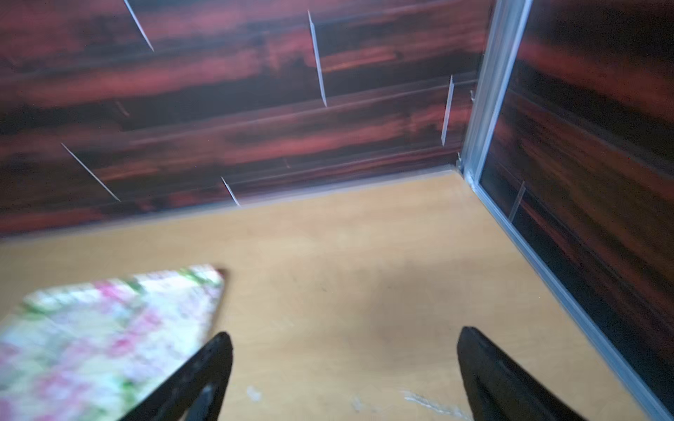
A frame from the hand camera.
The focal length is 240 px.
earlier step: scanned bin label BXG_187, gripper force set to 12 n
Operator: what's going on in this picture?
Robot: two dark gripper fingers are over a light wood-coloured surface with a blurry floral-patterned item on the left and dark reddish wood-look panels behind and to the right.
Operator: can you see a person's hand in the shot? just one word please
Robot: no
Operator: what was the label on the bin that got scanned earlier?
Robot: BXG_187
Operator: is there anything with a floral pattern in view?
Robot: yes, on the left
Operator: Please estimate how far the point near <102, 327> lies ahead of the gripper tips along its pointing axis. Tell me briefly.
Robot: 153 mm ahead.
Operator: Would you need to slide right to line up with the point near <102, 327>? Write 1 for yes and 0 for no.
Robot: 0
